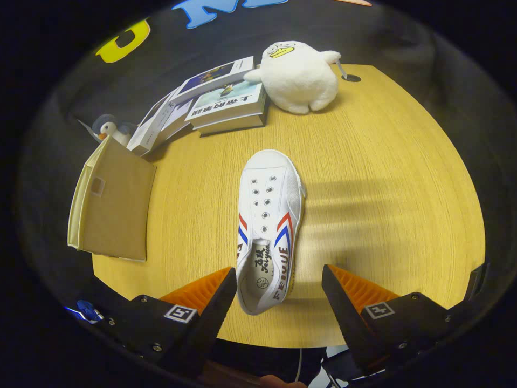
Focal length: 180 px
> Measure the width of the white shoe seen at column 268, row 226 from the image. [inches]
2.8 in or so.
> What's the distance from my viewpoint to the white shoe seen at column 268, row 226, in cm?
Estimated at 20.0 cm.
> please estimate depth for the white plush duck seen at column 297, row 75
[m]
Somewhere near 0.228 m.
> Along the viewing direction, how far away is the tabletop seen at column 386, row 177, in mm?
It's 236 mm away.
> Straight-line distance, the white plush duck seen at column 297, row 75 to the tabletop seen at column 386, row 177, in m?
I get 0.245 m.
